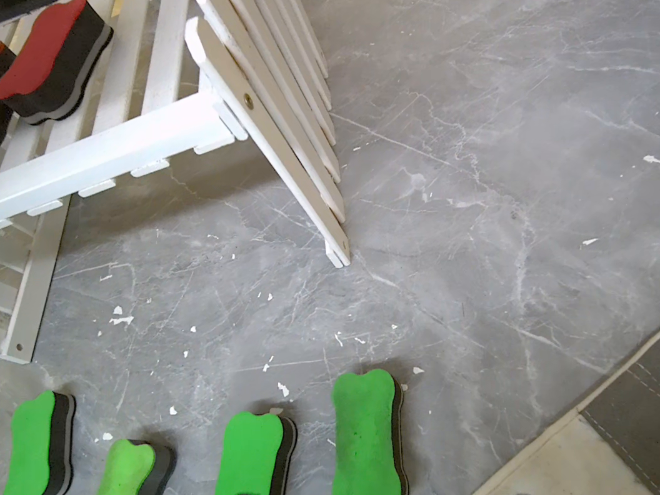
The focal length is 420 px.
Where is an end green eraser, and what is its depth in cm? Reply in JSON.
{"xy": [42, 419], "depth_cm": 30.2}
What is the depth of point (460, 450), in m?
0.236
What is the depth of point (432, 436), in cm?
24.3
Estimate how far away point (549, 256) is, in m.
0.267
